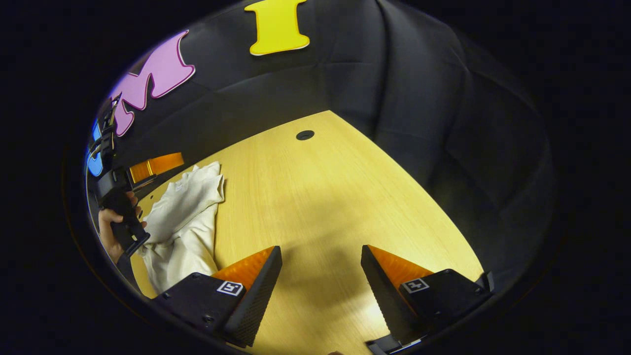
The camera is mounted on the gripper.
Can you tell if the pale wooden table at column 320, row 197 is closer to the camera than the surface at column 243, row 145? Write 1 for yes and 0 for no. 1
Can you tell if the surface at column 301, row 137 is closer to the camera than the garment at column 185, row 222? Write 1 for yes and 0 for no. 0
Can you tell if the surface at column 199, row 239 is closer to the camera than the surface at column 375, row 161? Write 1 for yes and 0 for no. 1
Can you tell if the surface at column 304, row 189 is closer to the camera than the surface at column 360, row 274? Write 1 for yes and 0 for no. 0
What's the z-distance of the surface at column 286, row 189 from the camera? Close to 0.312 m.
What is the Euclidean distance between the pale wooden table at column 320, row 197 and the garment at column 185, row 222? roughly 0.335 m
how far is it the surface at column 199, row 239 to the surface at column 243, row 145 It comes to 0.379 m.
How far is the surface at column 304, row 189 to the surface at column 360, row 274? Looks like 0.197 m.
